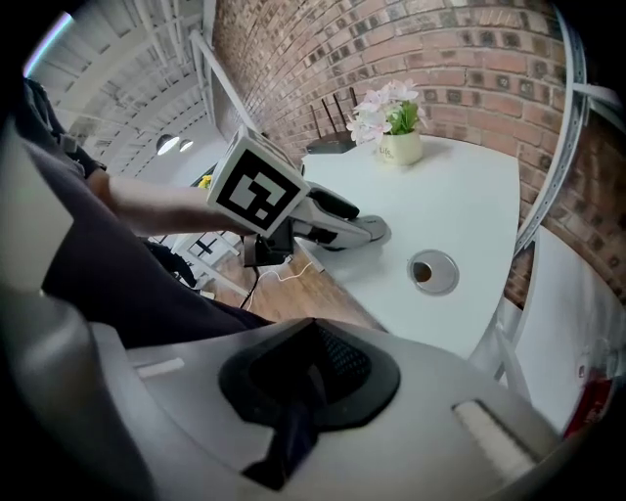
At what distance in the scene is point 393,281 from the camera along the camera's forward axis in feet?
0.558

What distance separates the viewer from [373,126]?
24.9 centimetres

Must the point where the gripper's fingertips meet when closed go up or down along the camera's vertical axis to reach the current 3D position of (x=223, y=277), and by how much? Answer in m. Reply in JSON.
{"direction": "down", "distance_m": 0.195}

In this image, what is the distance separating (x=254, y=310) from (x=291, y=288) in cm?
39.5

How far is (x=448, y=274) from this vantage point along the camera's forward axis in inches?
5.62

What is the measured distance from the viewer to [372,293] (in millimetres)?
173

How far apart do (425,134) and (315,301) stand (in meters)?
1.091

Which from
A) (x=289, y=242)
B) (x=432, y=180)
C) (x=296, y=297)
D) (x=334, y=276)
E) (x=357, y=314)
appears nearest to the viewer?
(x=289, y=242)

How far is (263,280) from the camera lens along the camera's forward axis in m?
1.328

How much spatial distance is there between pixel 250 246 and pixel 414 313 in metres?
0.224

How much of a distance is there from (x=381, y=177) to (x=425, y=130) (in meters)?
0.357

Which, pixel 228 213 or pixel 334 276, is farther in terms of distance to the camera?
pixel 334 276

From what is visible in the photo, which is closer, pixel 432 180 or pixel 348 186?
pixel 432 180

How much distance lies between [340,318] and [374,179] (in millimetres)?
820

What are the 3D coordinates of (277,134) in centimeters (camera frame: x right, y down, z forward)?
(-42.2, -116.9, 131.9)

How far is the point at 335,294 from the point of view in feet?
3.212

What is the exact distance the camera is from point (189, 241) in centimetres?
76.1

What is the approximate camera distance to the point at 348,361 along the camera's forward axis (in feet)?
0.224

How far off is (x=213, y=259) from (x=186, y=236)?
1366 mm

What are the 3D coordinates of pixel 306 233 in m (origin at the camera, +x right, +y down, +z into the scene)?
(-0.012, -0.013, 0.165)

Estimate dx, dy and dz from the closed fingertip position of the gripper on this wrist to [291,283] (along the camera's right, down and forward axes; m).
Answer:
(-0.200, 0.258, 1.073)

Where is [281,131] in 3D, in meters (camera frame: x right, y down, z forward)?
(-0.354, -1.115, 1.220)

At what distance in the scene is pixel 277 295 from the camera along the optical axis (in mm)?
1165

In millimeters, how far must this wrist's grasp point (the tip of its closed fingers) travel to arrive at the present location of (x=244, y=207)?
99

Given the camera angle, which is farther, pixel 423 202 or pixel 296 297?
pixel 296 297

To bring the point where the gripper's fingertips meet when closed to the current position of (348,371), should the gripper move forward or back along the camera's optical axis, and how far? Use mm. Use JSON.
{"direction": "back", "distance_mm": 39}

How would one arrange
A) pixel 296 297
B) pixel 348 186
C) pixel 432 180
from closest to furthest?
pixel 432 180 < pixel 348 186 < pixel 296 297
